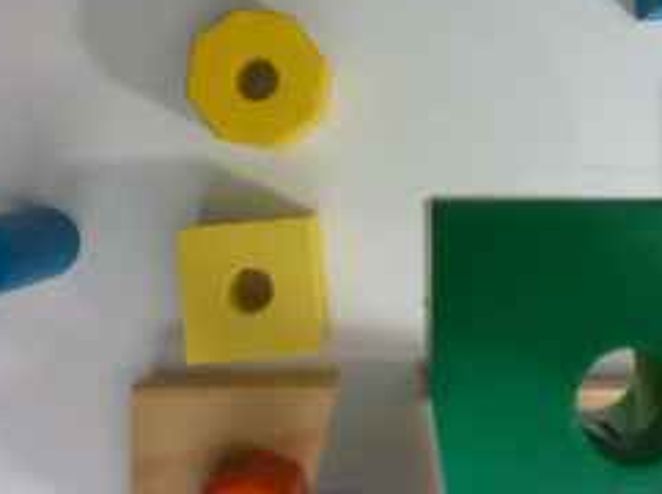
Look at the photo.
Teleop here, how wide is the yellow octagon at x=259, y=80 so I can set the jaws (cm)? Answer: Approx. 5.1 cm
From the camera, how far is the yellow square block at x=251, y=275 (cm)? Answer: Approx. 33.5 cm
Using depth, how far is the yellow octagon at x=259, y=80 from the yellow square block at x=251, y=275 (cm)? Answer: Approx. 7.8 cm
